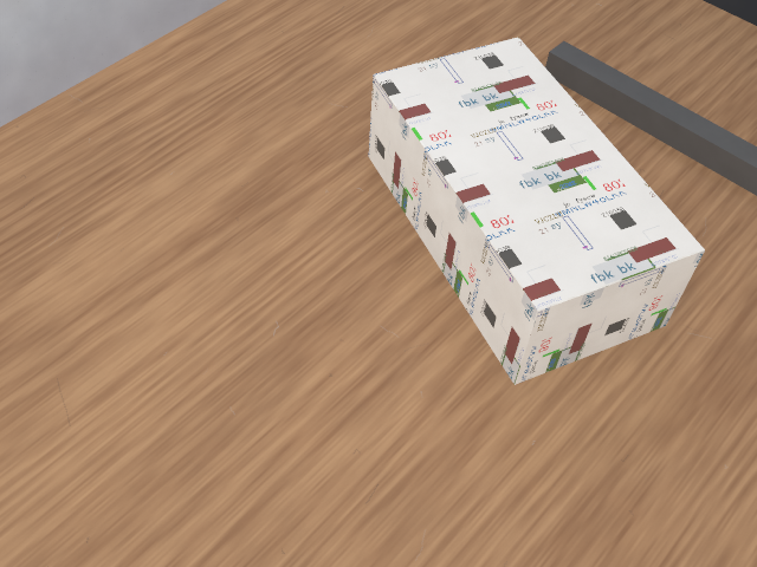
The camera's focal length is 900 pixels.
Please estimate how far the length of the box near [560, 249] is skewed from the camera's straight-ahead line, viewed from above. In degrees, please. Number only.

29

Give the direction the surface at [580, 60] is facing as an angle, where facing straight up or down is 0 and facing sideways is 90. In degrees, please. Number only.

1

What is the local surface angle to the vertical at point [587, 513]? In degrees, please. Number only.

90

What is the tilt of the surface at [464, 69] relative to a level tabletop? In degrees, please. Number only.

0

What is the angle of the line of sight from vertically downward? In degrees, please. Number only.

38

